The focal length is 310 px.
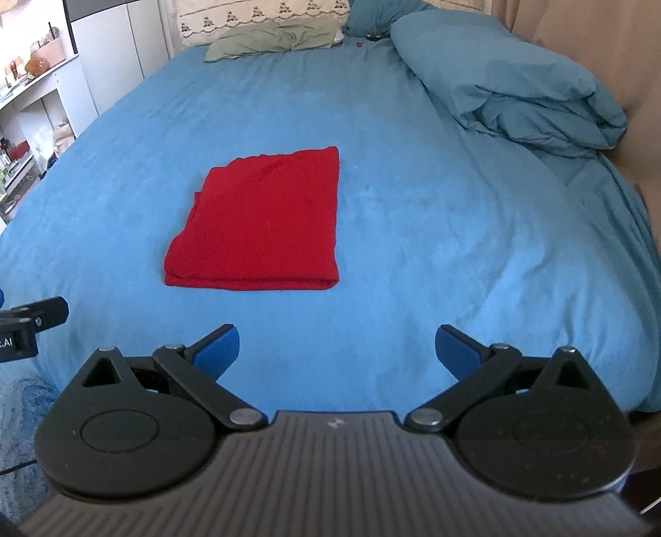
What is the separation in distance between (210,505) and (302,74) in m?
1.078

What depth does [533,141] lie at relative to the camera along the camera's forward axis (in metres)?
0.525

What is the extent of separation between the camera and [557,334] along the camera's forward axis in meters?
0.285

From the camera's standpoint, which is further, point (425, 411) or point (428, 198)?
point (428, 198)

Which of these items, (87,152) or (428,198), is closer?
(428,198)

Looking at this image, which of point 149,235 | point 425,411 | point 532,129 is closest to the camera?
point 425,411

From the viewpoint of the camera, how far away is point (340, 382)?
0.279 meters

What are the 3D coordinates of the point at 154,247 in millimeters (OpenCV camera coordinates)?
(-273, -20, 407)

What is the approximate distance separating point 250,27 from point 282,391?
5.217ft

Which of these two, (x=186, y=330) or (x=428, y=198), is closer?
(x=186, y=330)

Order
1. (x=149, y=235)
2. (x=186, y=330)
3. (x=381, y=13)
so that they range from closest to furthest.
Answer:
1. (x=186, y=330)
2. (x=149, y=235)
3. (x=381, y=13)

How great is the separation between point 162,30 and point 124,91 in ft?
1.947

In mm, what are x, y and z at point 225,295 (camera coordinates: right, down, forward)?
(-130, 42, 346)

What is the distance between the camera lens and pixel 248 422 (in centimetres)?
5.5

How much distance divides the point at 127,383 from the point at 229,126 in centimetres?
72.0

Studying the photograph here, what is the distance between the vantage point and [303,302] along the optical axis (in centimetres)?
33.8

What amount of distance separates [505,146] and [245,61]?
42.30 inches

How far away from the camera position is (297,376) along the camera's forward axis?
283 mm

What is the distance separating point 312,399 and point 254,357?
7.4 cm

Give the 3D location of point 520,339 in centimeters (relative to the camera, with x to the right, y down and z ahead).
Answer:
(20.6, 8.8, 28.9)

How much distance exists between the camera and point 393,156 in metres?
0.540

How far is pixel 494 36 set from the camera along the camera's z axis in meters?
0.535

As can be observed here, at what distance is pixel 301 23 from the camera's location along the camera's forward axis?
1.103 metres
